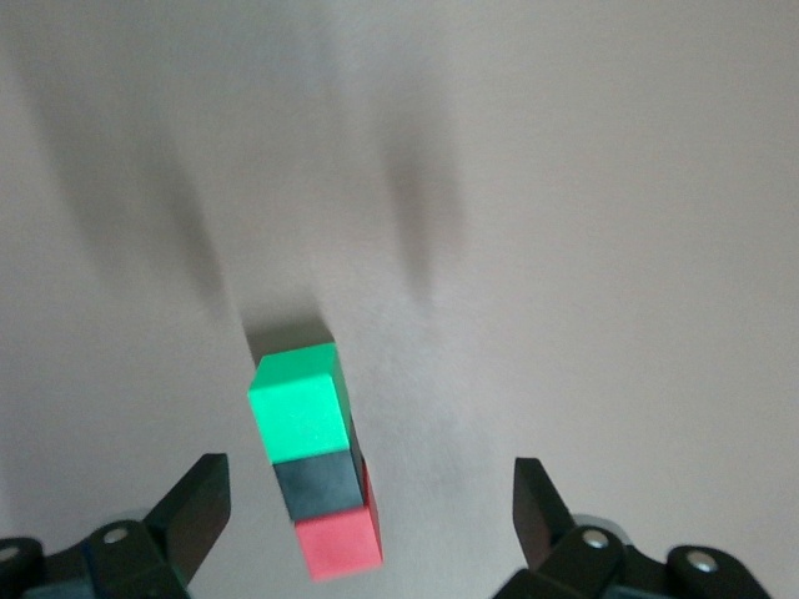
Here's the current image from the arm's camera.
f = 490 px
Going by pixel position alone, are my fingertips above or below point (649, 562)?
above
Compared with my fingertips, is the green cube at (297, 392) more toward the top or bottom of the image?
top
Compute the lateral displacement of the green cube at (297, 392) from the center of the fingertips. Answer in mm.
29 mm to the left
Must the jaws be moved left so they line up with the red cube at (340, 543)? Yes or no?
yes
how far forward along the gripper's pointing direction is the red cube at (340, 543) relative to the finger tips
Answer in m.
0.032 m
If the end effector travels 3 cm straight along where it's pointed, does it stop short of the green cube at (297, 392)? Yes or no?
no
